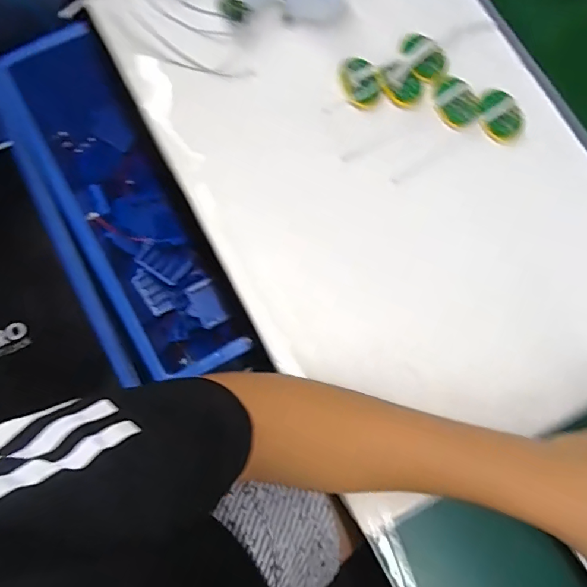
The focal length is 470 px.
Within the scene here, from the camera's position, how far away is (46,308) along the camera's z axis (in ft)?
2.31

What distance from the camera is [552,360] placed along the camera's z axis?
42.6cm

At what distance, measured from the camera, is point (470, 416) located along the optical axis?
0.41 metres

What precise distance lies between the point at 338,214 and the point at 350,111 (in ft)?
0.35

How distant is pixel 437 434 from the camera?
344 millimetres

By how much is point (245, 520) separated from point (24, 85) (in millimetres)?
685

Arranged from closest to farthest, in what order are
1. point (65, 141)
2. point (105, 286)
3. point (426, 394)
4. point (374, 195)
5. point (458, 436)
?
point (458, 436), point (426, 394), point (374, 195), point (105, 286), point (65, 141)

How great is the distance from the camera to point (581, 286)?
432mm

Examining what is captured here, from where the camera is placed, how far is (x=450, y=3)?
0.50 metres

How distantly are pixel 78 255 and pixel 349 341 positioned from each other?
1.235 ft

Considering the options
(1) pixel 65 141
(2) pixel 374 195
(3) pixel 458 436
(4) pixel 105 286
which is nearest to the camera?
(3) pixel 458 436

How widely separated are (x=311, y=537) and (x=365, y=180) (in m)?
0.39

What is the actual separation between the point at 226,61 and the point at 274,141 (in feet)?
0.34

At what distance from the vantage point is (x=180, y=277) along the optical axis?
69.4 centimetres

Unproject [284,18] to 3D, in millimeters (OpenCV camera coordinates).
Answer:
(-9, -288, 492)

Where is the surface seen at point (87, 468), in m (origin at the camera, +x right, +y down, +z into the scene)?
(-0.104, 0.088, 0.237)

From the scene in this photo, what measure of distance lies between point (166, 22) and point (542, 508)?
0.55 m

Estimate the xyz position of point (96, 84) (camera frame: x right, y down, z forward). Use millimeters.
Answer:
(-325, -345, 774)

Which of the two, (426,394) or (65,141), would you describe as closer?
(426,394)

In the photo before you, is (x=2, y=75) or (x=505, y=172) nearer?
(x=505, y=172)

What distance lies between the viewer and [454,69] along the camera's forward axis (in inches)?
18.90

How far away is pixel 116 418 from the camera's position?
0.906 ft

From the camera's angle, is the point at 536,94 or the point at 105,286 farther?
the point at 105,286
